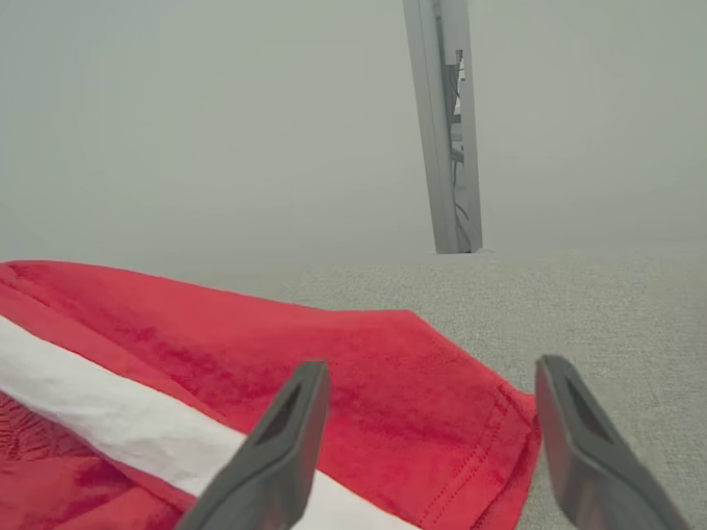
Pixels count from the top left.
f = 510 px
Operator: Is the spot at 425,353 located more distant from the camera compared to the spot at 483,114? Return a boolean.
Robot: false
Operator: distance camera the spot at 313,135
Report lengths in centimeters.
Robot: approx. 73.6 centimetres
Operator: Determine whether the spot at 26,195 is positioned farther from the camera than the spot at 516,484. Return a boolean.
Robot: true
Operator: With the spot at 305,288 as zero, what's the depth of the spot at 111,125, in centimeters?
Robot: approx. 38.0 centimetres
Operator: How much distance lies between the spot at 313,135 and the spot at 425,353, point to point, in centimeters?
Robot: approx. 56.9 centimetres
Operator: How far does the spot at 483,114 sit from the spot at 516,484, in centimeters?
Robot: approx. 56.7 centimetres
